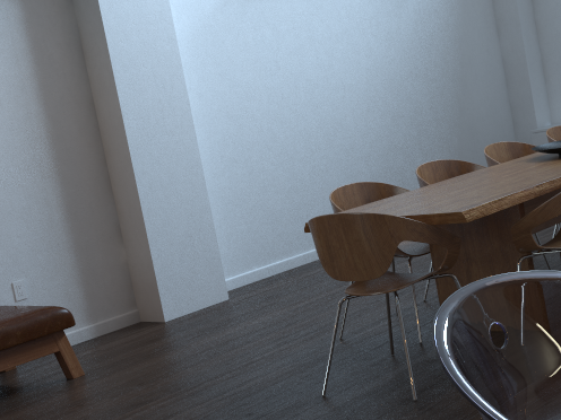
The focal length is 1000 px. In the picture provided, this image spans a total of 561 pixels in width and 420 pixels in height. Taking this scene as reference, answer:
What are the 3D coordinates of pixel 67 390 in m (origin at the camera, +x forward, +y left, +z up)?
(5.72, 1.18, -1.01)

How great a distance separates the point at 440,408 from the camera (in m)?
4.08

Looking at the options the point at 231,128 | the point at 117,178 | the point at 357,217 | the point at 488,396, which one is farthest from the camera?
the point at 231,128

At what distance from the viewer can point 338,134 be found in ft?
29.3

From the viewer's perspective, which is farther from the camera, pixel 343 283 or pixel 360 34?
pixel 360 34

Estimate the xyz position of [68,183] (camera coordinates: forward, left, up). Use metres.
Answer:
(7.05, 1.45, 0.18)

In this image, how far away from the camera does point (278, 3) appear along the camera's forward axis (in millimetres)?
8510

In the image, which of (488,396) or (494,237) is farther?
(494,237)

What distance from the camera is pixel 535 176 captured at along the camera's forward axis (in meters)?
5.01

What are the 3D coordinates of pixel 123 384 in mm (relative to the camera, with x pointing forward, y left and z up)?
(5585, 851, -955)

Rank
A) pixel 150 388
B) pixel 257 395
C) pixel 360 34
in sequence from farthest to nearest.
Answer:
pixel 360 34, pixel 150 388, pixel 257 395

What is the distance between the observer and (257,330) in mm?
6282

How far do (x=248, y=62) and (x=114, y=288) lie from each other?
2215 mm

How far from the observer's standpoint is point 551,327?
1473 mm

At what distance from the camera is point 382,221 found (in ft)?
14.0

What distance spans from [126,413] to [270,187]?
361 cm

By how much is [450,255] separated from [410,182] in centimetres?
509

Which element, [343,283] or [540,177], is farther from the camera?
[343,283]

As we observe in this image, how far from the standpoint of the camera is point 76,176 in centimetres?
710

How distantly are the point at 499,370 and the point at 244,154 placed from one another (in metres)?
6.82

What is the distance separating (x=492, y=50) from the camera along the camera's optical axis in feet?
34.9

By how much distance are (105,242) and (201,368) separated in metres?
1.94

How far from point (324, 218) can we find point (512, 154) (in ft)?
9.31
